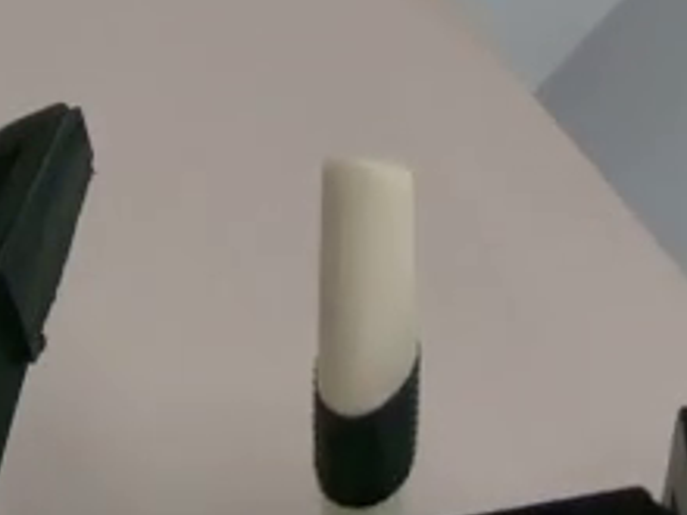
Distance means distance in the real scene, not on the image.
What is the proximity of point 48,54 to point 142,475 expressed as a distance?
23.8 cm

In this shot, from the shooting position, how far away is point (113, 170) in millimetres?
504

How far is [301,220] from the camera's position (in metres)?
0.580

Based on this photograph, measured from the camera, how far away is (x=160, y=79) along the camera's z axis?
579 mm

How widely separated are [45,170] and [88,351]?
32.4 centimetres

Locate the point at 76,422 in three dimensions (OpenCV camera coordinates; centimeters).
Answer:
(-10.1, 6.3, 40.4)

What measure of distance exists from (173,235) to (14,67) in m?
0.114

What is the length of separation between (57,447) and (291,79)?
34.0 cm

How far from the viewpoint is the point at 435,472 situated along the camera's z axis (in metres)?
0.512

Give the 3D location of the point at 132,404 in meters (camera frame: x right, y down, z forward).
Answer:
(-0.084, 0.059, 0.425)

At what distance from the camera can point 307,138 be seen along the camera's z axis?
0.639 m

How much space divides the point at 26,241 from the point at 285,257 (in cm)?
43.9

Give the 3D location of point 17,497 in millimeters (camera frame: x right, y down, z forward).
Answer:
(-111, 83, 368)

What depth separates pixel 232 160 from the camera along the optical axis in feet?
1.886

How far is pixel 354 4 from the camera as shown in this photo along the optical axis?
2.594ft

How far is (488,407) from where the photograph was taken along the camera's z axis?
1.882 ft

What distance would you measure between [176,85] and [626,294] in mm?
388

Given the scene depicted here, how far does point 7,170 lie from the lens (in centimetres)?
11.5
